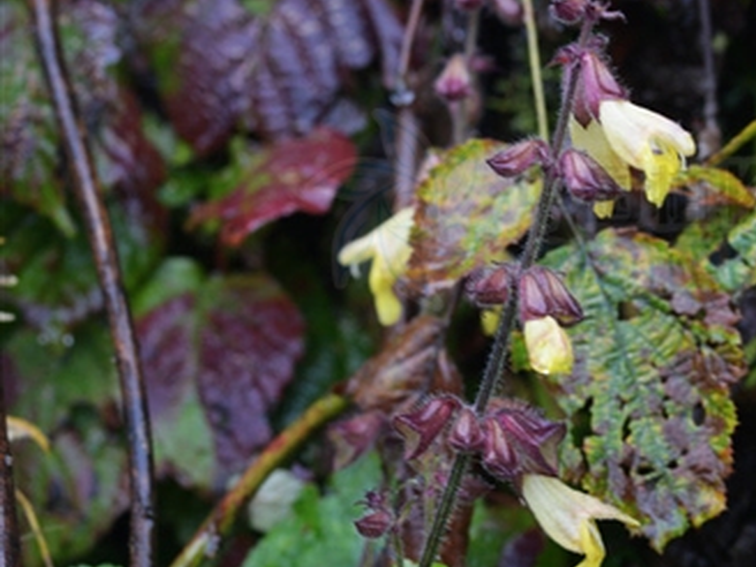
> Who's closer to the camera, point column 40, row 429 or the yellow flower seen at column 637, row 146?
Should be the yellow flower seen at column 637, row 146.
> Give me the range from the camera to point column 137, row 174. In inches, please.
Maybe 29 in.
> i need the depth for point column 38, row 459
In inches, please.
Roughly 28 in.
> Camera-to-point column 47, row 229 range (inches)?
It's about 29 in away.
